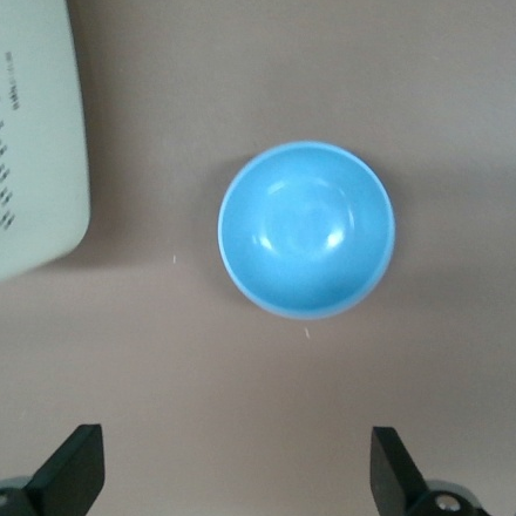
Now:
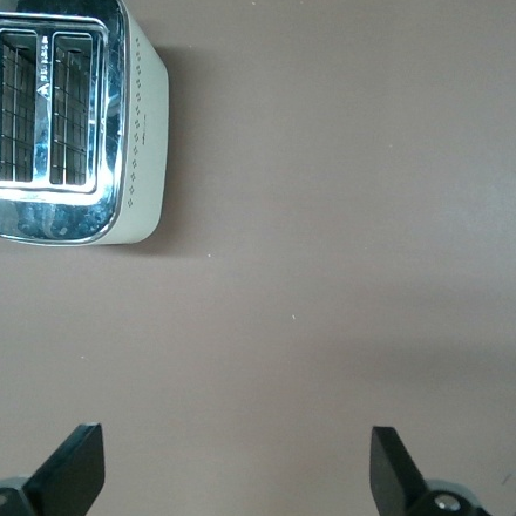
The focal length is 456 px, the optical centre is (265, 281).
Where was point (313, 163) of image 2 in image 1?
[316, 99]
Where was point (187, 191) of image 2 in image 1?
[126, 168]
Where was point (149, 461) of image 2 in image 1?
out of view
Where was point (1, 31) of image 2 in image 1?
out of view
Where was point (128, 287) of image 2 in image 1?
[66, 319]
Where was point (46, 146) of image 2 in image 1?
out of view
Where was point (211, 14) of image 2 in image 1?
out of view
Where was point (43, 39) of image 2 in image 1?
out of view
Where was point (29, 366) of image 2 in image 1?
out of view
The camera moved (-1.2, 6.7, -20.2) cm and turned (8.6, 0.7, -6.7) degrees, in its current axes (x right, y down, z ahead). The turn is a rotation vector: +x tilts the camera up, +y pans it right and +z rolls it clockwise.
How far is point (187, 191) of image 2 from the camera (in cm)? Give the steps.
Match in image 1: (126, 168)
Lens distortion: small
Corrected for the turn = (126, 168) rotated by (-8.6, -0.7, 6.7) degrees = (134, 223)
Parallax in x = 134 - 187 = -53 px
Pixels from centre = 134 - 265 = -131 px
Depth = (focal length * move right - pixels from centre * move ahead) / parallax = (456 * (-1.2) - (-131) * (-20.2)) / (-53) = (-547.2 - 2646.2) / (-53) = -3193.4 / (-53) = 60.3 cm
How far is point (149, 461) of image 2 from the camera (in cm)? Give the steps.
Match in image 1: out of view, so can't triangulate
Estimated depth ~ 63.3 cm
